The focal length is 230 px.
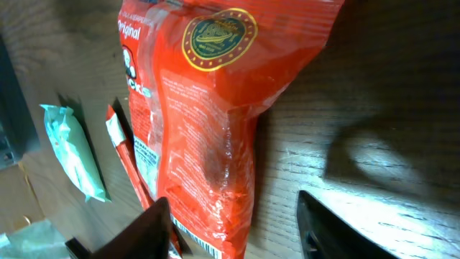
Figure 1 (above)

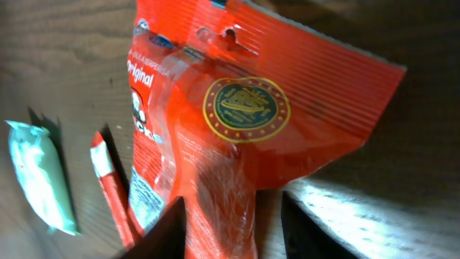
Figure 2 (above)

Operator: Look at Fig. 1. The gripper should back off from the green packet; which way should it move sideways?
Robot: Right
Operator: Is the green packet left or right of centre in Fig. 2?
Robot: Left
